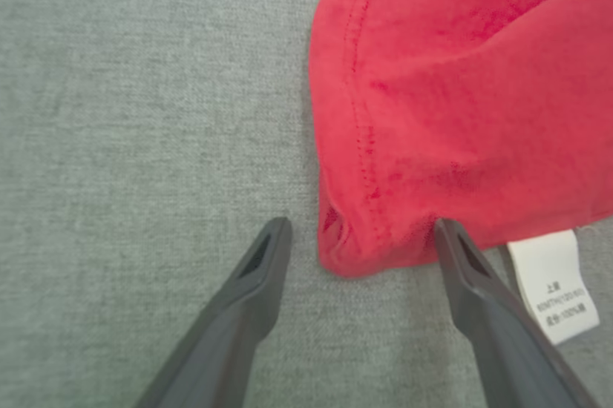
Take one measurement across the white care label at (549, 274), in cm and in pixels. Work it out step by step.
True size ≈ 3.0 cm
Edges: (538, 237), (568, 338)
Size in the image = sqrt((568 - 538)^2 + (338 - 237)^2) = 105 px
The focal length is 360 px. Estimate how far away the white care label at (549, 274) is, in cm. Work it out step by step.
Depth = focal length * true size / size in the image = 360 * 3.0 / 105 = 10.3 cm
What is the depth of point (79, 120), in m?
0.097
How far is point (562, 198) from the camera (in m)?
0.115
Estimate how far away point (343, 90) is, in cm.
11.3
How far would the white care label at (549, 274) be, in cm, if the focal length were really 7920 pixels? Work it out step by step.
Depth = focal length * true size / size in the image = 7920 * 3.0 / 105 = 226.3 cm
